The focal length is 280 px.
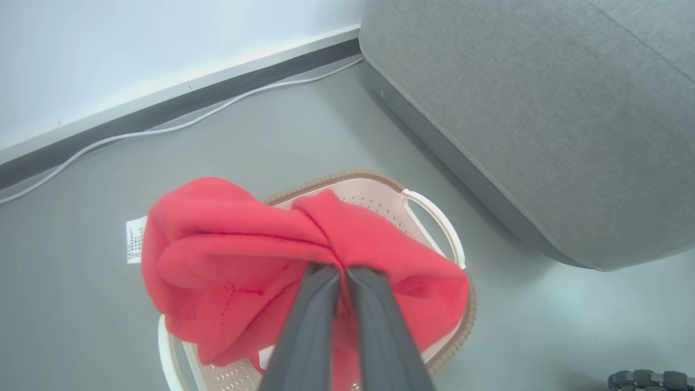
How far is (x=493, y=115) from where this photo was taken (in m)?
0.35

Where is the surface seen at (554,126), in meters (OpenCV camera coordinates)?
(0.229, -0.076, 0.301)

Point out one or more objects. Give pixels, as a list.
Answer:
- red clothing (229, 249)

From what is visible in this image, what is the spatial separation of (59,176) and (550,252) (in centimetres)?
77.8

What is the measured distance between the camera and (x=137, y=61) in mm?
413

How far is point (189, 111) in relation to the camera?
0.53 metres

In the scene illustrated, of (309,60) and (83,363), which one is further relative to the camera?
(309,60)

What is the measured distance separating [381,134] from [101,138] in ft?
1.65

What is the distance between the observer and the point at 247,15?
18.03 inches

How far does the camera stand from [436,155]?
0.54 m

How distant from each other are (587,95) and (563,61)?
4.2 centimetres

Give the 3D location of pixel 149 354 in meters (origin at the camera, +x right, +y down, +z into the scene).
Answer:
(-0.256, 0.206, 0.350)

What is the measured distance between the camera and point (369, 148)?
1.759 feet

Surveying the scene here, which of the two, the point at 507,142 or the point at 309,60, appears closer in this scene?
the point at 507,142

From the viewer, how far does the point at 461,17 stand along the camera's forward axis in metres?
0.33

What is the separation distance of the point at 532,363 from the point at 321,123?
53.0 centimetres

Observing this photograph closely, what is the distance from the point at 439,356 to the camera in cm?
26.4

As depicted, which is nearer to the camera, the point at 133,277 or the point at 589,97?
the point at 589,97
